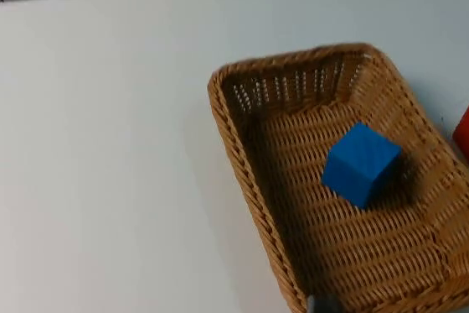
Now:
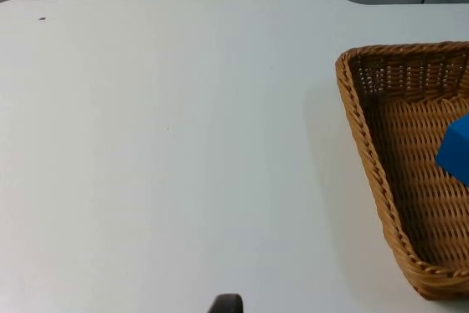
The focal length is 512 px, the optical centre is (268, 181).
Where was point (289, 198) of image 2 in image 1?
[177, 246]
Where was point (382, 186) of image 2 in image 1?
[271, 235]
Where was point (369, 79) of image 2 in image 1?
[246, 95]
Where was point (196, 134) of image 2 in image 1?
[61, 183]
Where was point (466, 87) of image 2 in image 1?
[342, 91]
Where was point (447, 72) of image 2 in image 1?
[323, 78]
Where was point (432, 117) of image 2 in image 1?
[313, 128]
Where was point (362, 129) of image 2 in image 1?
[244, 168]
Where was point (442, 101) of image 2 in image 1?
[321, 108]
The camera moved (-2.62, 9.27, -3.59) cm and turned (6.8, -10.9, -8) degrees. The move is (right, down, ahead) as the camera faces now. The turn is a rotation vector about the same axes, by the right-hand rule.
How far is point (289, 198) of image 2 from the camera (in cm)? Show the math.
Match in image 1: (177, 246)
Lens distortion: small
Without the rotation = (177, 246) rotated by (-6.8, 10.9, 8) degrees = (262, 301)
Parallax in y = 301 - 198 = 103 px
Pixels from centre = 301 - 181 = 120 px
Depth = (focal length * move down - pixels from centre * move ahead) / parallax = (512 * 9.27 - 120 * (-3.59)) / 103 = (4746.24 - (-430.8)) / 103 = 5177.04 / 103 = 50.3 cm
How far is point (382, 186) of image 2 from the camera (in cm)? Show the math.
Match in image 1: (271, 235)
Lens distortion: small
Without the rotation = (271, 235) rotated by (-6.8, 10.9, 8) degrees = (358, 306)
Parallax in y = 306 - 186 = 120 px
Pixels from centre = 306 - 181 = 125 px
Depth = (focal length * move down - pixels from centre * move ahead) / parallax = (512 * 9.27 - 125 * (-3.59)) / 120 = (4746.24 - (-448.75)) / 120 = 5194.99 / 120 = 43.3 cm
